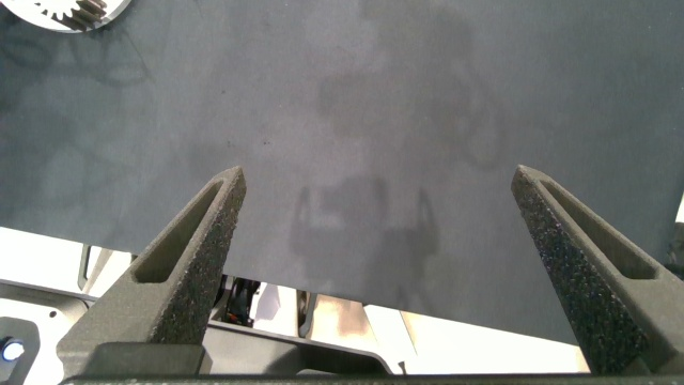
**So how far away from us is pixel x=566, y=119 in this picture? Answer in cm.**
About 30.8 centimeters.

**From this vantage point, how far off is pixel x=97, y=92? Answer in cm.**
I'd estimate 31.0 centimeters.

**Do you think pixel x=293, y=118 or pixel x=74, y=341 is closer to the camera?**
Pretty sure it's pixel x=74, y=341.

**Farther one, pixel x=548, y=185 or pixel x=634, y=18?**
I'd go with pixel x=634, y=18.

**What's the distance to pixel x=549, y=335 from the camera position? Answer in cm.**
Looks like 31.9 centimeters.

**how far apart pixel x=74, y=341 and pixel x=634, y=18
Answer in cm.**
About 42.6 centimeters.

